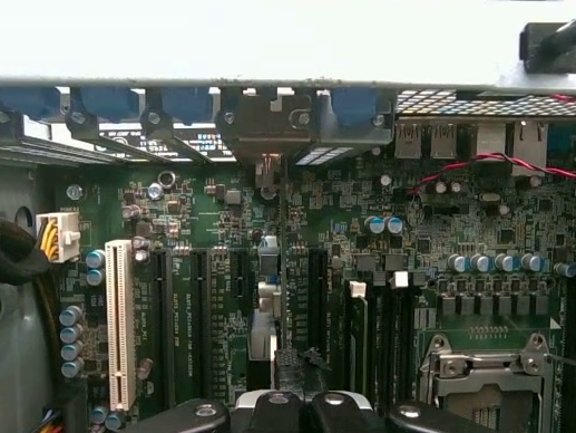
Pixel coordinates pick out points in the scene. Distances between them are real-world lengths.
How far is the point at <203, 263> located from the point at <466, 248>? A rough figure will do. -> approximately 14 centimeters
What's the distance between the point at <110, 30> and the point at <196, 390>? A rough figure will do. -> approximately 20 centimeters
In three-dimensional space, how far apart are the point at <210, 397> and the point at <58, 133>? A rough figure will do. -> approximately 16 centimeters
whats closer to the camera the point at <110, 30> or the point at <210, 397> -> the point at <110, 30>
Which is farther out, the point at <345, 176> or the point at <58, 133>? -> the point at <345, 176>
Give me the depth of the point at <196, 390>. A rough figure will do. -> approximately 23 centimeters
i need the depth for the point at <466, 248>
A rough figure will do. -> approximately 24 centimeters
What distance is the point at <203, 263> from the camera at? A rough figure will do. -> approximately 22 centimeters
